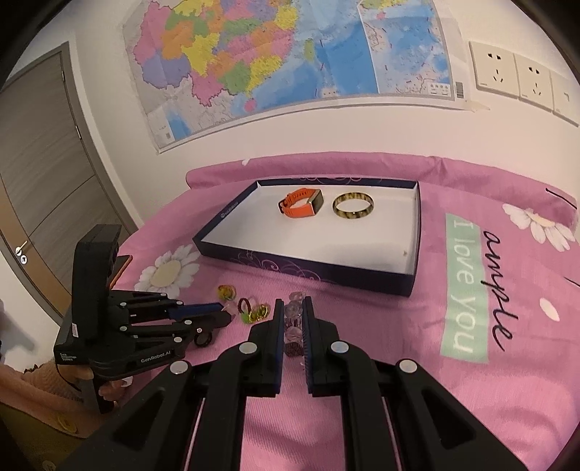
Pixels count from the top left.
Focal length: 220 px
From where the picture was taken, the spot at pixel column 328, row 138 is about 40 cm away.
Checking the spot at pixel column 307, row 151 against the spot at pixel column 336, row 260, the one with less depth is the spot at pixel column 336, row 260.
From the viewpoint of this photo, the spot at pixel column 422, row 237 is 24 cm away.
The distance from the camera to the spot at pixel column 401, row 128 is 31 cm.
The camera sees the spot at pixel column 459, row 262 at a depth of 19 cm.
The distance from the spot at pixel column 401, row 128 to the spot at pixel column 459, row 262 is 26 cm.
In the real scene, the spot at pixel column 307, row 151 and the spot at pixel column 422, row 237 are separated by 31 cm, point to point.
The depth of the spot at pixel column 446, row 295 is 18 cm.
